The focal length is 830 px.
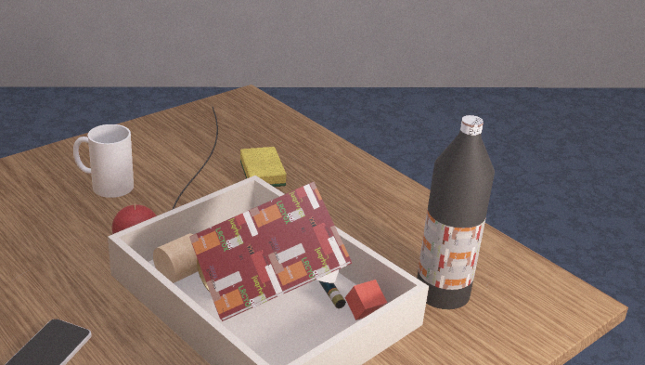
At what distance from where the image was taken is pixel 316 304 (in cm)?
130.1

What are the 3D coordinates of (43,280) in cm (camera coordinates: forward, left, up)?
(130.9, 44.2, -15.6)

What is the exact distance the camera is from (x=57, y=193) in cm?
152.3

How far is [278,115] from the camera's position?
1.845m

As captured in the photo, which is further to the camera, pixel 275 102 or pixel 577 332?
pixel 275 102

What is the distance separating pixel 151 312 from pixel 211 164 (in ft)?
1.474

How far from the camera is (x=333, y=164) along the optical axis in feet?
5.499

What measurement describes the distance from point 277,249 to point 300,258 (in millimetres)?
37

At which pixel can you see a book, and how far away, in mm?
(269,251), 1234 mm

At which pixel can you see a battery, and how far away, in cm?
[333, 293], 129.9 cm

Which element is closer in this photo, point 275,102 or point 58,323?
point 58,323

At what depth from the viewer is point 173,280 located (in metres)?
1.300

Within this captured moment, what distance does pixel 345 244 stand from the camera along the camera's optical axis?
1.335 meters

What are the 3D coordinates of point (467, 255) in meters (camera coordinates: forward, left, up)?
(1.266, -0.218, -0.111)

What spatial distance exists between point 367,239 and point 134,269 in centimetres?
41.9

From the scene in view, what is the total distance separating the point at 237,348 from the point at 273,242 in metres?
0.191

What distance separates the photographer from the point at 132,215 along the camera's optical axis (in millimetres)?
1355

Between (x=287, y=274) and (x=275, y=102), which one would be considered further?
(x=275, y=102)

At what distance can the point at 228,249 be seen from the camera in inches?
48.97

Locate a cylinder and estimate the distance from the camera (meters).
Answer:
(176,259), 1.289 meters
